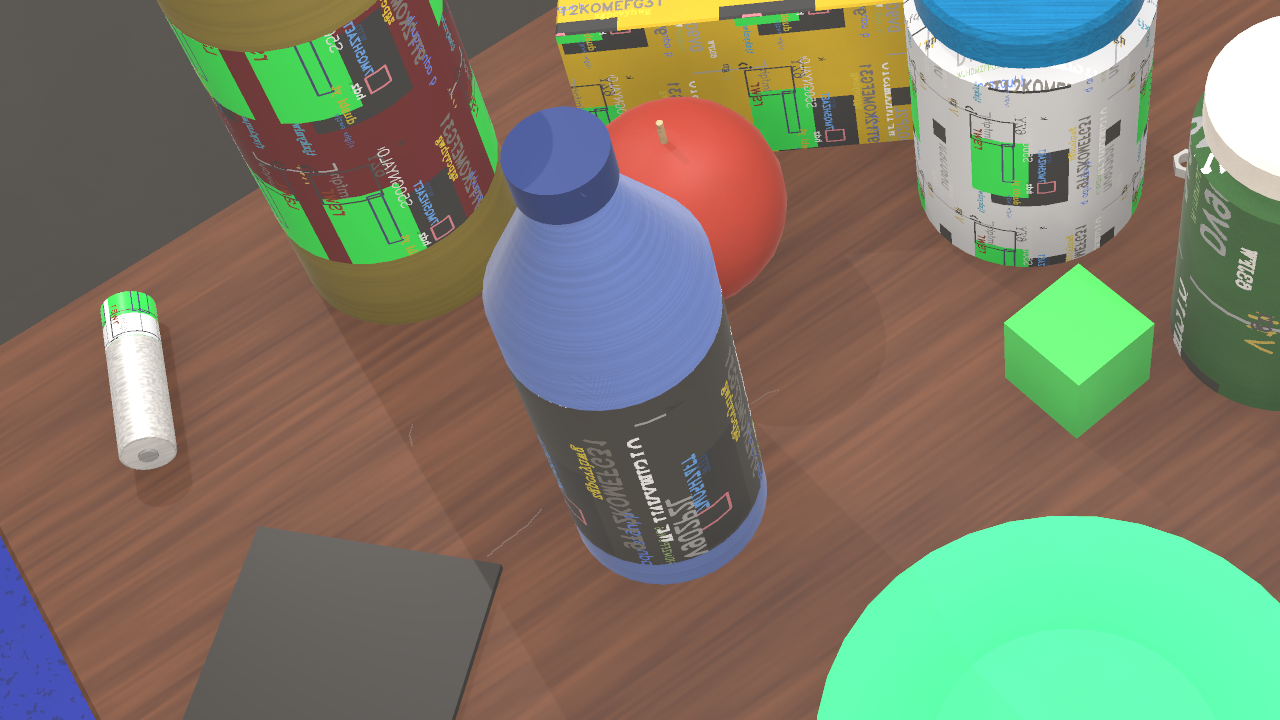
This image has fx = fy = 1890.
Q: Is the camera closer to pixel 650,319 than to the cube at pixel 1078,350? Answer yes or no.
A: Yes.
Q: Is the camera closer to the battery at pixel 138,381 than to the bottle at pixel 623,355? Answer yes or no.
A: No.
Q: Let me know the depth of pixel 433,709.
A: About 62.8 cm.
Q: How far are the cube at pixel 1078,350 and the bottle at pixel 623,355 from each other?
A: About 17.7 cm.
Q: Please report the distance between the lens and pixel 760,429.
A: About 66.8 cm.
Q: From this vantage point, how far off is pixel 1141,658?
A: About 59.4 cm.
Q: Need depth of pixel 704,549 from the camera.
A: About 62.6 cm.
